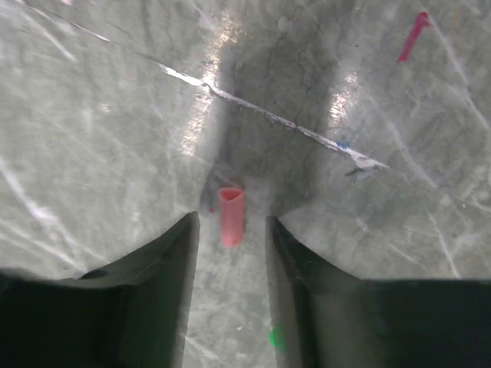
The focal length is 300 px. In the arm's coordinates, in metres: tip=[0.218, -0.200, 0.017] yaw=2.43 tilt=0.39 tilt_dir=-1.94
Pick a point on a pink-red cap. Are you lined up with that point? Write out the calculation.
Pink-red cap: at (231, 211)
Where the gripper would land: (234, 216)
Offset right in the image ≈ 0.000 m
Offset up in the image ≈ 0.004 m
Image right, in the arm's axes = (cos(yaw), sin(yaw)) = (cos(2.43), sin(2.43)) = (-0.757, 0.653)
Image up, in the arm's axes = (-sin(yaw), cos(yaw)) = (-0.653, -0.757)
Move = offset right × image right + offset up × image up = 0.000 × (-0.757, 0.653) + 0.004 × (-0.653, -0.757) = (-0.003, -0.003) m
New position = tip + move = (0.218, -0.200) + (-0.003, -0.003) = (0.215, -0.203) m
Length of the move = √((-0.003)² + (-0.003)²) = 0.004 m
Lined up (within 0.02 m)? 0.004 < 0.02, so yes
